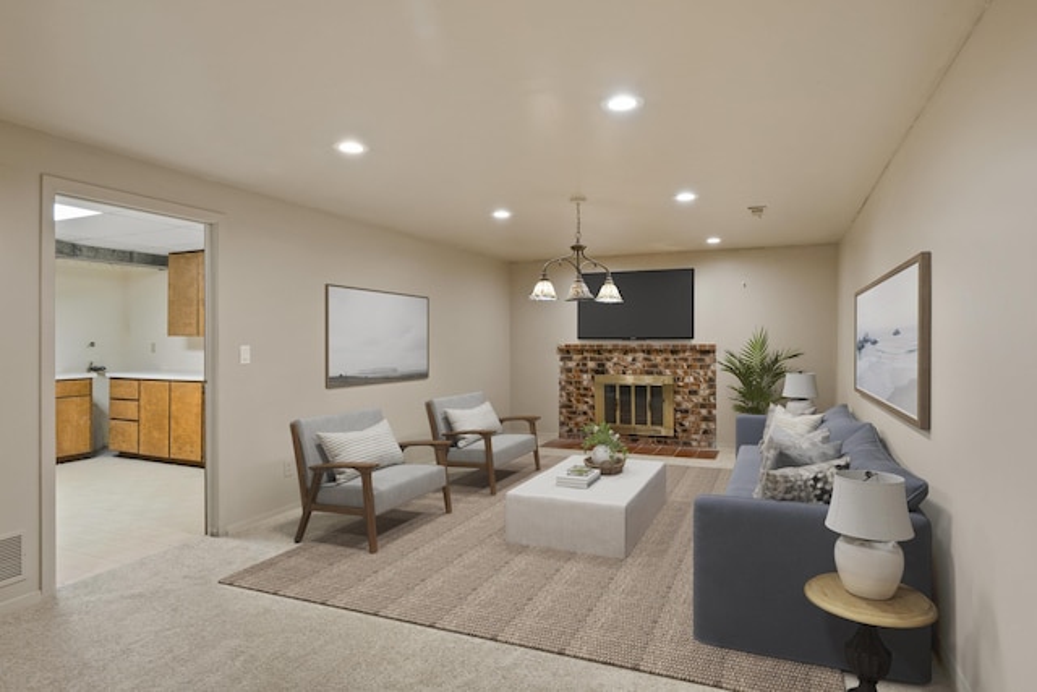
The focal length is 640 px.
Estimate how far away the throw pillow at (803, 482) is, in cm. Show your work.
Edge pixels: (759, 483), (848, 467)
Physical size ≈ 38.2 cm
Size in the image = √((848 − 759)² + (483 − 467)²) = 90 px
Depth = focal length × physical size ÷ size in the image = 640 × 38.2 ÷ 90 = 271.6 cm
